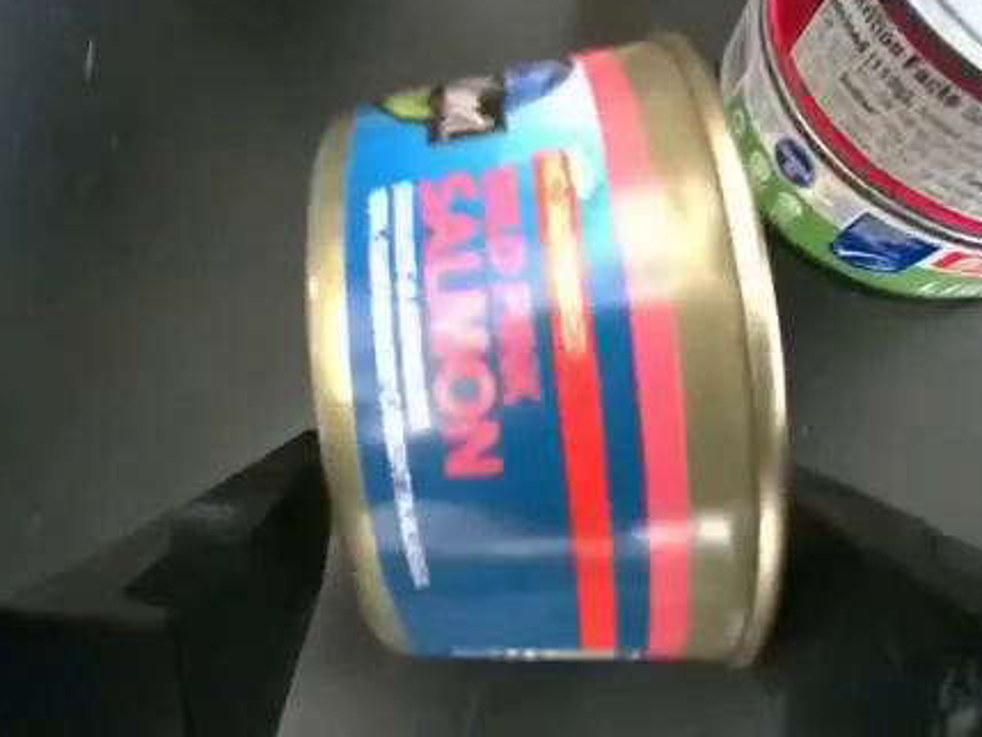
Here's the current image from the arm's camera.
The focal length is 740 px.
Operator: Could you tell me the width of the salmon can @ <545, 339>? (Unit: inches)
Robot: Around 1.7 in.
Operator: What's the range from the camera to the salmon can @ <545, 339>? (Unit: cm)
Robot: Around 7.0 cm.
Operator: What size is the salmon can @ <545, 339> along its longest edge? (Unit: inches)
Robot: Around 2.7 in.
